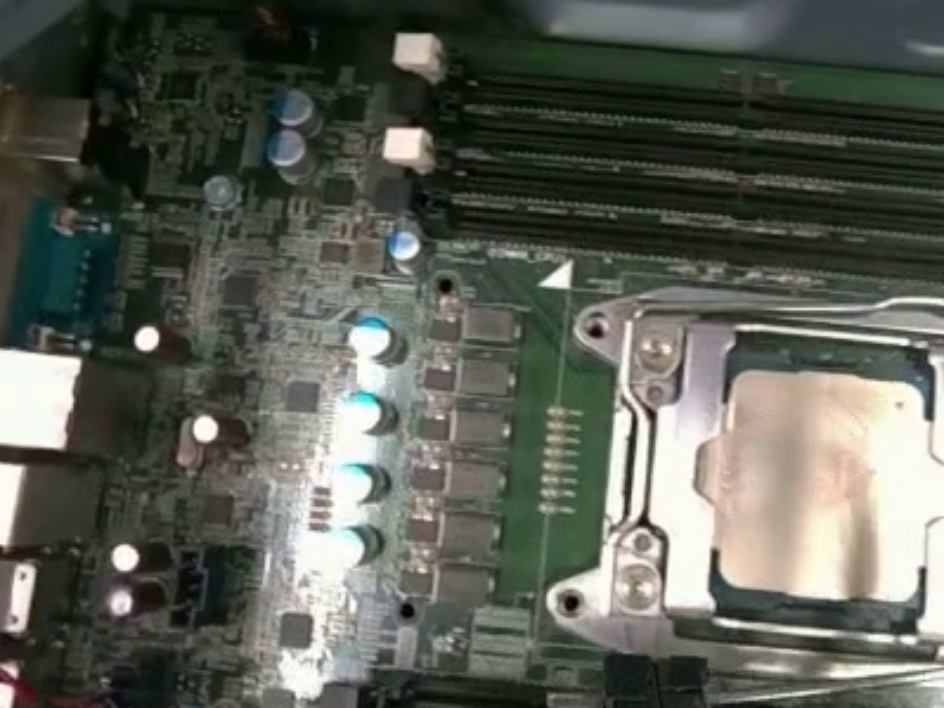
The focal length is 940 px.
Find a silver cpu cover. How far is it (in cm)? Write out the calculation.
Location: (822, 486)
Opposite edges: (804, 676), (820, 304)
Size in pixels = sqrt((820 - 804)**2 + (676 - 304)**2) = 372 px
True size ~ 7.4 cm
Depth = focal length * true size / size in pixels = 940 * 7.4 / 372 = 18.7 cm
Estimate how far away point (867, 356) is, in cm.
19.4
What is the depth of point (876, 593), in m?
0.18
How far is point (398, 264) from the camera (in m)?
0.20
